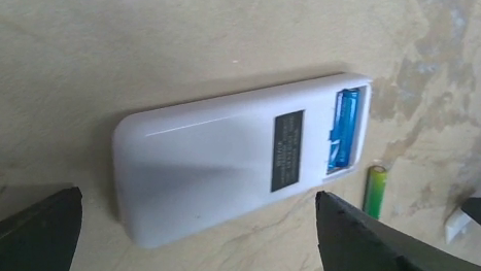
Forward gap along the gripper's axis between gripper tips and the blue battery? Answer: Approximately 50 mm
To center the gripper on the blue battery, go left or right? Answer: Right
